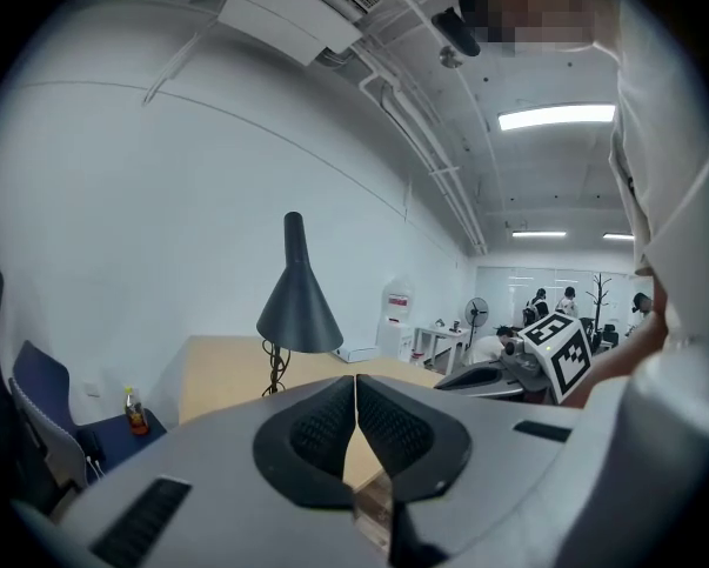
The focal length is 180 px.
Q: Depth of the lamp seen at (298, 305) from the viewer? Tell me briefly.
A: The camera is 0.9ft from the lamp seen at (298, 305).
Q: depth of point (488, 279)
Tell me briefly.
A: Somewhere near 14.4ft.
Q: Next, the distance between the lamp seen at (298, 305) and point (303, 347). Tell me briefly.
A: I get 0.2ft.
Q: How far away does point (463, 178) sit from the point where this was shot? Tell me briefly.
A: It's about 10.0ft away.
Q: By how much does the camera's distance to point (494, 268) exceed its distance to point (335, 185)? Tell me briefly.
A: It's 9.6ft deeper.
Q: What's the z-distance of point (370, 247) from the camera? Tell me briefly.
A: Depth: 5.6ft.
